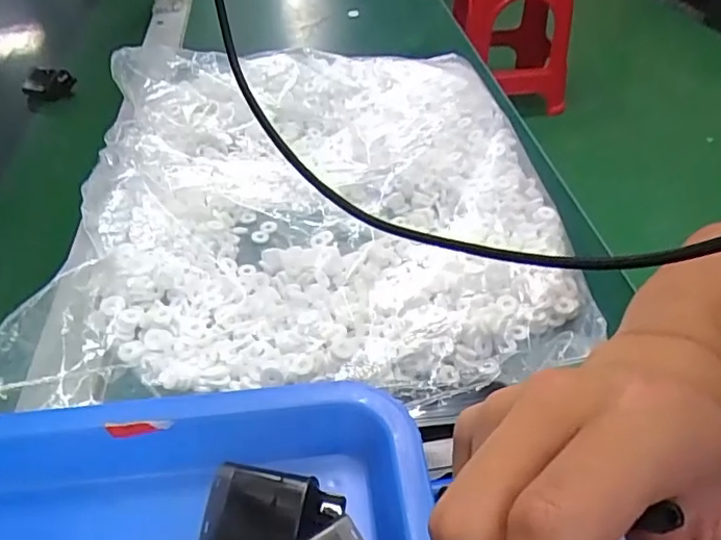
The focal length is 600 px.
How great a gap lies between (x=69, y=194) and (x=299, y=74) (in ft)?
1.029

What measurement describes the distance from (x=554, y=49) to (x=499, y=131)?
70.58 inches

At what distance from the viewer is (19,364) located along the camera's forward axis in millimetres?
327

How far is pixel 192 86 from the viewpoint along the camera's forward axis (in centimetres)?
55.7

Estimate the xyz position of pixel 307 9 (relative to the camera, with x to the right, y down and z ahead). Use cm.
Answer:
(-7.5, -36.5, 86.5)

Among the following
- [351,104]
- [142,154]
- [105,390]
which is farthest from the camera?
[351,104]

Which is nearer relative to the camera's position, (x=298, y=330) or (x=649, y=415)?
(x=649, y=415)

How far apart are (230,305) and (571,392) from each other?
26.9 cm

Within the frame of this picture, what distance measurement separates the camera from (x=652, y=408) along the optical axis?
0.474ft

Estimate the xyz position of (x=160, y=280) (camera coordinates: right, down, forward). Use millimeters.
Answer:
(-132, 7, 391)

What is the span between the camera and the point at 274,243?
1.511 feet

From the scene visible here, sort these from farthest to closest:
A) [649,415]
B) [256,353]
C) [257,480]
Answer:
[256,353] → [257,480] → [649,415]

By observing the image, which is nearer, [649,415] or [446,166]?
[649,415]

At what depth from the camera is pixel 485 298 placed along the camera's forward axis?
1.259ft

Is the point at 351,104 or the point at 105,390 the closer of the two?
the point at 105,390

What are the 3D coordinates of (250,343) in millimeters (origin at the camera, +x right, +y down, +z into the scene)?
(-67, 45, 362)

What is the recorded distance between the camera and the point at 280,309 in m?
0.382

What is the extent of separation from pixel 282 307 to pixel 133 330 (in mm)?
97

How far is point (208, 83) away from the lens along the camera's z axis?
0.550 meters

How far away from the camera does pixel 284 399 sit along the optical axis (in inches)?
10.80

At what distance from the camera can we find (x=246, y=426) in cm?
27.0

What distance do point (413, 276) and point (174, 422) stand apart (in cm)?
20.8

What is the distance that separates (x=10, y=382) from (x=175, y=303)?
111mm
